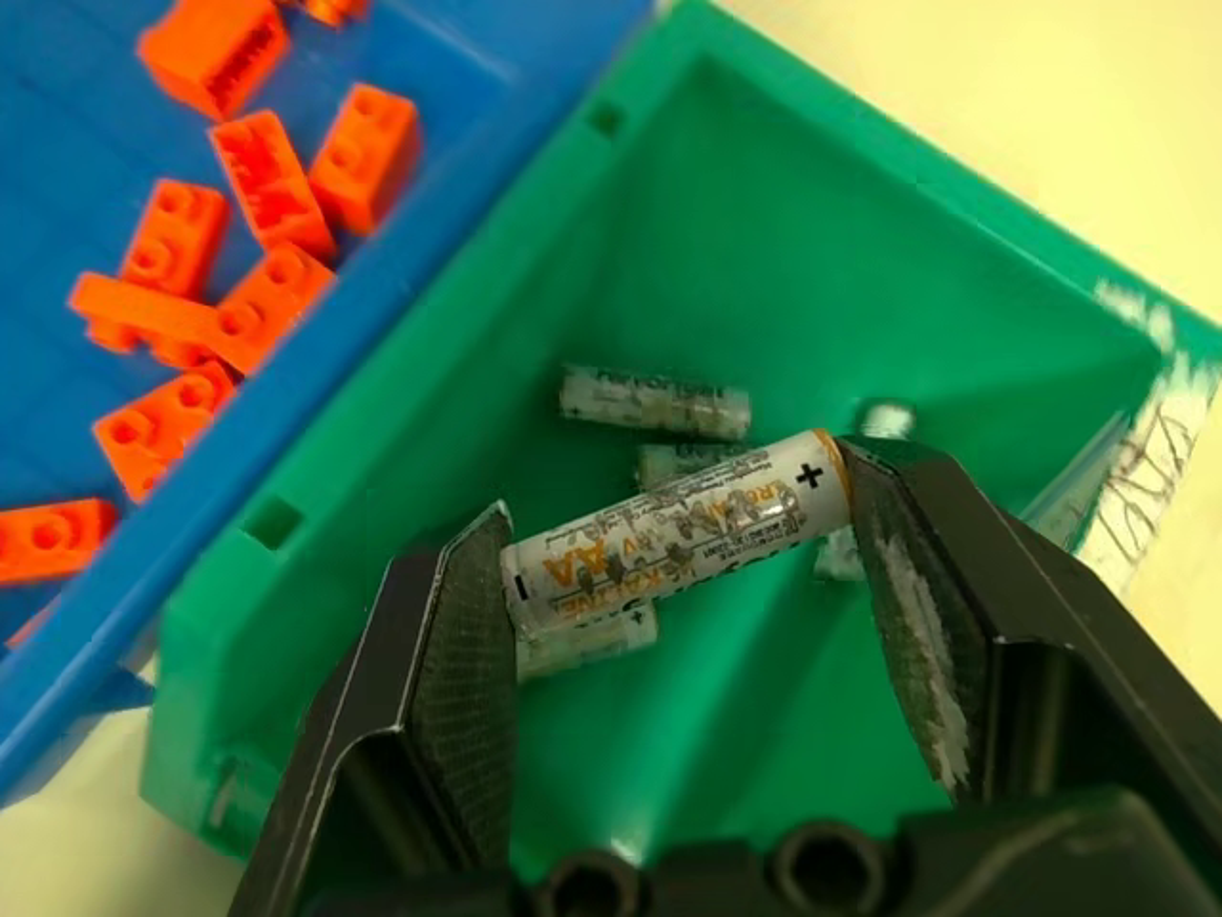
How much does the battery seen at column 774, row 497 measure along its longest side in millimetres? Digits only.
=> 48
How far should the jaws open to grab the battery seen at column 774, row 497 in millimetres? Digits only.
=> 14
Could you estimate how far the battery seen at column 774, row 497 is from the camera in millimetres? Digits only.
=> 100
